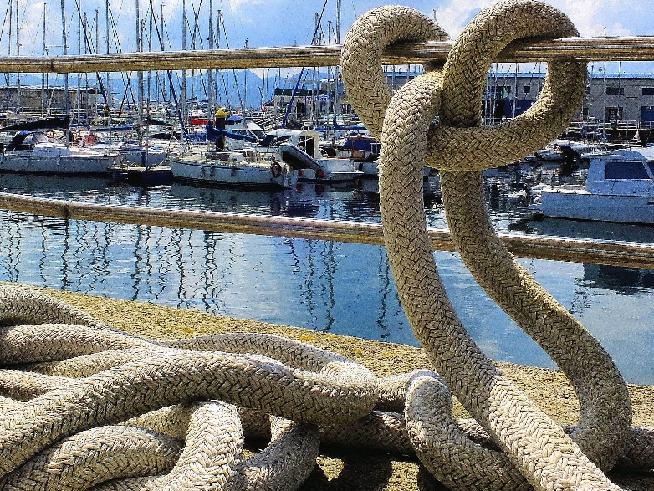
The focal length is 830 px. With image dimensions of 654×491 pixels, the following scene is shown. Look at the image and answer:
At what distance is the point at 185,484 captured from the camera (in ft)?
4.51

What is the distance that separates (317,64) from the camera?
7.55ft

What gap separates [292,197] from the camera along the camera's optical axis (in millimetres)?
27853

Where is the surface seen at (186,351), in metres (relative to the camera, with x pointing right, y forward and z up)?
(-0.28, 1.66, -0.21)

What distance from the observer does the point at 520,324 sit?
1899 millimetres

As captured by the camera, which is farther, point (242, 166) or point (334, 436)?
point (242, 166)

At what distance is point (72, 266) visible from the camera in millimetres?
11069

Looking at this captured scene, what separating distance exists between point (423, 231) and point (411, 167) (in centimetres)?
13

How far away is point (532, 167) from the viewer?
40.2 m

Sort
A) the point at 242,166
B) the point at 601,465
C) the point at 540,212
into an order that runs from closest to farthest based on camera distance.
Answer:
the point at 601,465 < the point at 540,212 < the point at 242,166

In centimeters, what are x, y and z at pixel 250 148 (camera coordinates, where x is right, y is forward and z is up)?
(-337, 3638, 427)

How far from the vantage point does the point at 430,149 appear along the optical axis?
1720 mm

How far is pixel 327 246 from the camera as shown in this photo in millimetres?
14170

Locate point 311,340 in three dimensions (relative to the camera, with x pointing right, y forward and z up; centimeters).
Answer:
(-5, 289, -33)

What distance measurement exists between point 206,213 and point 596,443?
166 centimetres

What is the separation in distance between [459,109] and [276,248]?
12.7 meters

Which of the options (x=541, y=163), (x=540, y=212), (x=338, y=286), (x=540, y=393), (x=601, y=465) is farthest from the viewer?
(x=541, y=163)

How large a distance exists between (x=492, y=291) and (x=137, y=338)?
0.86m

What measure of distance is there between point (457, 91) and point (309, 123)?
4672 cm

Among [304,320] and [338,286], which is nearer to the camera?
[304,320]

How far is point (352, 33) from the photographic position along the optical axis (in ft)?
5.84

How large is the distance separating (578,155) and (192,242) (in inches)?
1209

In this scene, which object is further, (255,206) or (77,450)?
(255,206)
